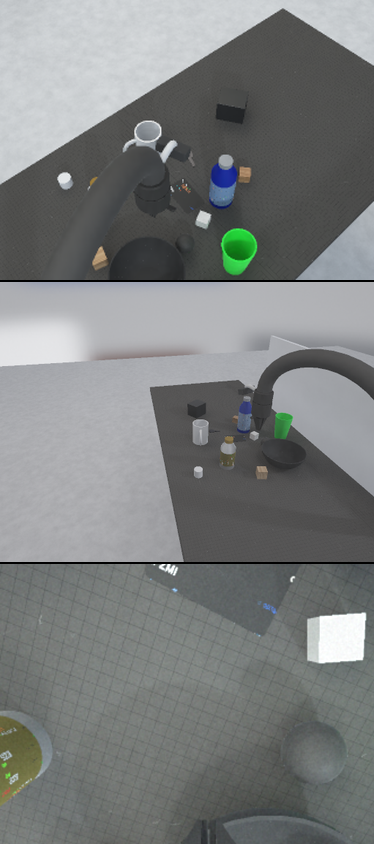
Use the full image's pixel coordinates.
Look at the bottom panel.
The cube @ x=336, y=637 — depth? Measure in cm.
19.1 centimeters.
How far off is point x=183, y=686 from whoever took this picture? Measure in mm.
231 millimeters.
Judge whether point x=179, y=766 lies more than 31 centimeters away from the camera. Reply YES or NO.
NO.
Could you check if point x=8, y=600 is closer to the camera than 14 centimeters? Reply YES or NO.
NO.
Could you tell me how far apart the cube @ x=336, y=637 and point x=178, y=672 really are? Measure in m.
0.103 meters.
